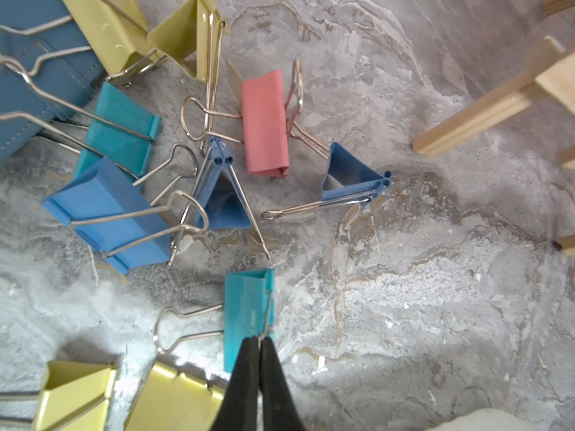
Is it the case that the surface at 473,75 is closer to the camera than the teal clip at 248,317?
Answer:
no
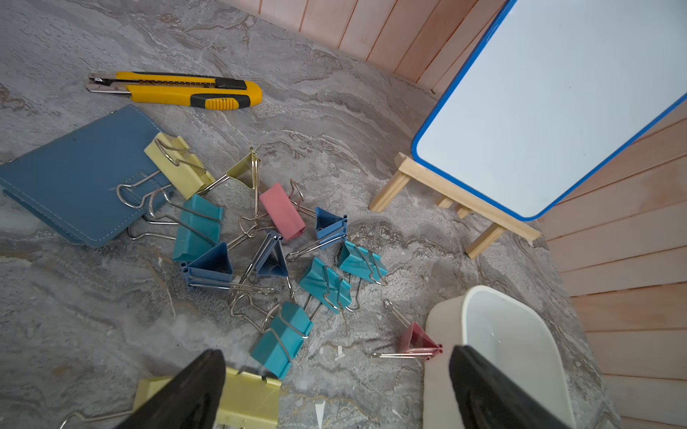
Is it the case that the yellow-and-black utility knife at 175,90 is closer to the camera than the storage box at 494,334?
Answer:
yes
